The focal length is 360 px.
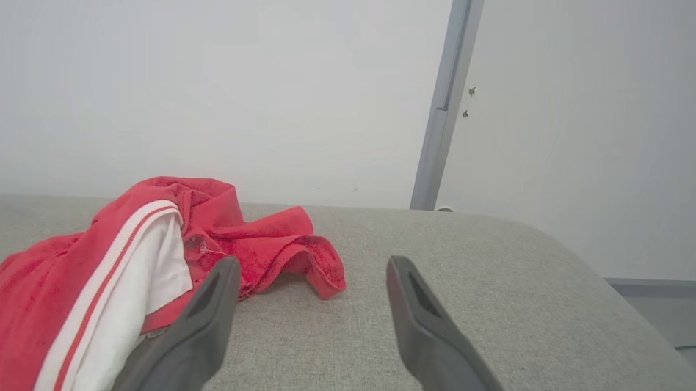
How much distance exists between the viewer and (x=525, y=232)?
0.431m

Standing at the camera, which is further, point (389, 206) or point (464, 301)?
point (389, 206)

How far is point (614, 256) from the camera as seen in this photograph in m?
0.774

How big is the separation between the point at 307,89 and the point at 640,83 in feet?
1.797

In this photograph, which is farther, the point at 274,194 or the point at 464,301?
the point at 274,194

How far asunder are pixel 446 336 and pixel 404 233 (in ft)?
1.023

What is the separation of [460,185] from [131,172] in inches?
21.71

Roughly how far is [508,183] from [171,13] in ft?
1.975

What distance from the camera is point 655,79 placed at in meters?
0.635

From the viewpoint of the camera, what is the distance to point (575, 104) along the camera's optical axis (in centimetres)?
63.1

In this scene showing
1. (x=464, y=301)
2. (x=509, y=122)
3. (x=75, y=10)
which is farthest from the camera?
(x=509, y=122)

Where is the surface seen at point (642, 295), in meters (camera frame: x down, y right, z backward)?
(0.218, 0.638, -0.834)

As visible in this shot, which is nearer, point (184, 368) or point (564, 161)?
point (184, 368)

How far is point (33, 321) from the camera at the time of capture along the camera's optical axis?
17.8 cm

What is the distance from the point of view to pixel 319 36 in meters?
0.512

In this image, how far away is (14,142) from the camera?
19.14 inches

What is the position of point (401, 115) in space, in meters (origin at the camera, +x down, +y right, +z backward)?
(-0.124, 0.081, -0.577)

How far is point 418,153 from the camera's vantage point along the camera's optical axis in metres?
0.606

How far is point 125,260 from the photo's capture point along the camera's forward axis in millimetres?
207

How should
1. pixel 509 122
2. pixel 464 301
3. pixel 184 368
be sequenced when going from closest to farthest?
pixel 184 368 < pixel 464 301 < pixel 509 122

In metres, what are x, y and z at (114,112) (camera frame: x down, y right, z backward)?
(-0.124, -0.346, -0.498)

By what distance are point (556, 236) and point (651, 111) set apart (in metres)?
0.261

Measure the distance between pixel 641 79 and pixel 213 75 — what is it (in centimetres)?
68.4
